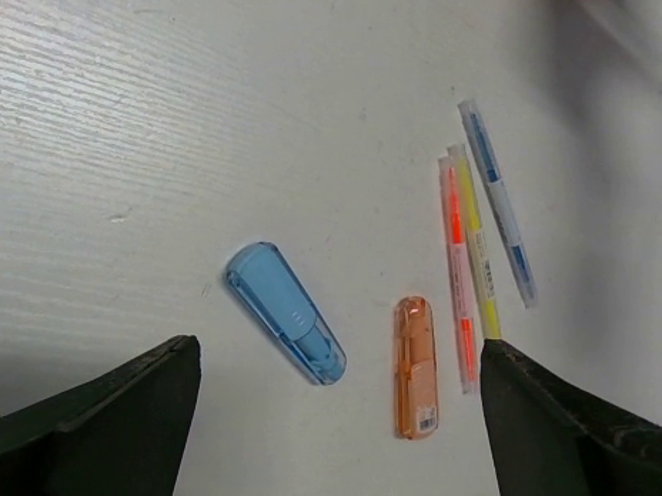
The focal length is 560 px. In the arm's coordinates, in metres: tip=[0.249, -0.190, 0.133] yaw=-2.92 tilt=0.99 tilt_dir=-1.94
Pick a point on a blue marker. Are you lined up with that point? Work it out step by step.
Blue marker: at (474, 126)
Spot straight below the gripper: (165, 302)
Offset right in the image ≈ 0.188 m
Offset up in the image ≈ 0.093 m
Image right, in the arm's axes = (cos(yaw), sin(yaw)) = (cos(-2.92), sin(-2.92)) = (-0.976, -0.220)
Image up, in the arm's axes = (-sin(yaw), cos(yaw)) = (0.220, -0.976)
Move = offset right × image right + offset up × image up = 0.188 × (-0.976, -0.220) + 0.093 × (0.220, -0.976) = (-0.163, -0.132) m
Target = tip + move = (0.249, -0.190) + (-0.163, -0.132) = (0.086, -0.322) m
Distance to move = √((-0.163)² + (-0.132)²) = 0.210 m
Lined up (within 0.02 m)? 0.210 ≥ 0.02, so no
